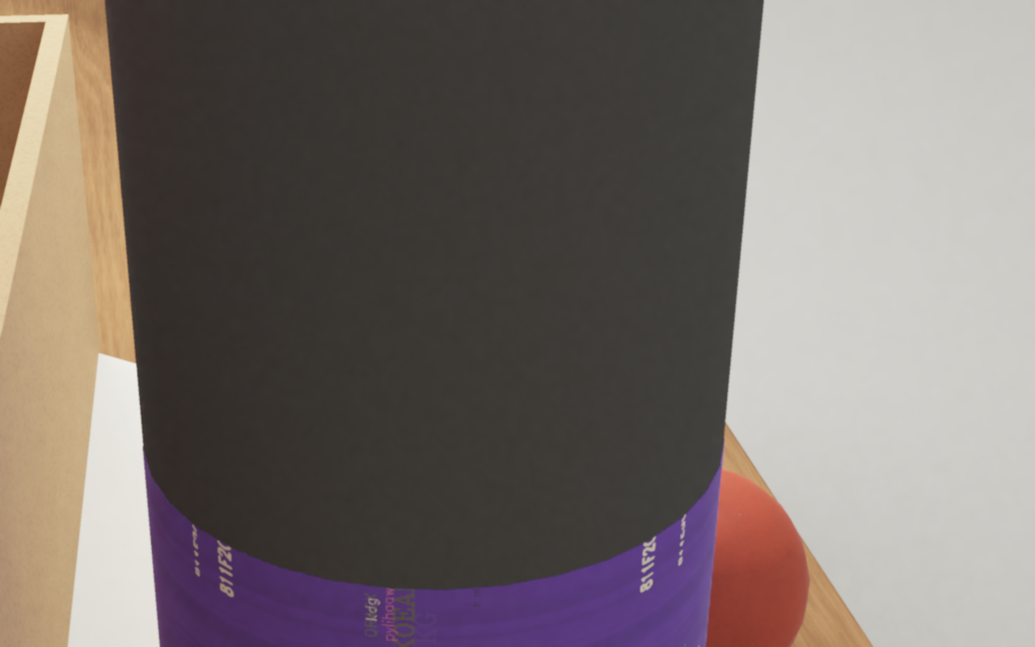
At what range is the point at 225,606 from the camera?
247 millimetres

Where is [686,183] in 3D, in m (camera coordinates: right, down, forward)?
(0.021, -0.017, 0.222)

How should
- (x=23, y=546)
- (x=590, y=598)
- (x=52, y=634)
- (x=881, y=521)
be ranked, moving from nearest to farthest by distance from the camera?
(x=590, y=598) → (x=23, y=546) → (x=52, y=634) → (x=881, y=521)

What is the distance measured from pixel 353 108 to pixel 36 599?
0.790 ft

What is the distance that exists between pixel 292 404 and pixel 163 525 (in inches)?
1.67

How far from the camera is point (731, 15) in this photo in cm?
21.9

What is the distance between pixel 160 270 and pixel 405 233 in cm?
3.9

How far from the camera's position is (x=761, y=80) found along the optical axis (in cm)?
291.4

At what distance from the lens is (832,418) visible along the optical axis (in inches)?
76.96

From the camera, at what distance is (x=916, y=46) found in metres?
3.087

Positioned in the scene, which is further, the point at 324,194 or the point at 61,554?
the point at 61,554

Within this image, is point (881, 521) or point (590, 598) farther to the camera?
point (881, 521)

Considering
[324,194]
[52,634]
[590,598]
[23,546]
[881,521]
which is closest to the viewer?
[324,194]

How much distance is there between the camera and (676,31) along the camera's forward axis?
0.210m

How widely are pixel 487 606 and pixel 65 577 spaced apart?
10.36 inches

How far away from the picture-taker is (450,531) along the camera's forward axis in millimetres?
230

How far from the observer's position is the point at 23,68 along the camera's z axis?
0.558 m

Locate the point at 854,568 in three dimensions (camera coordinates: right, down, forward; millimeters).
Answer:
(322, 235, 1705)

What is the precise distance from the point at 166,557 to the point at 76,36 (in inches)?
27.36

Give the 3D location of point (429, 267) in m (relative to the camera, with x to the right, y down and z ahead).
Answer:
(-0.010, -0.007, 0.212)

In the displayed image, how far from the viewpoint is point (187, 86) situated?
212 mm

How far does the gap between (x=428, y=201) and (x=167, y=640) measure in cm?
9.6

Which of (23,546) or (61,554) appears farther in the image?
(61,554)
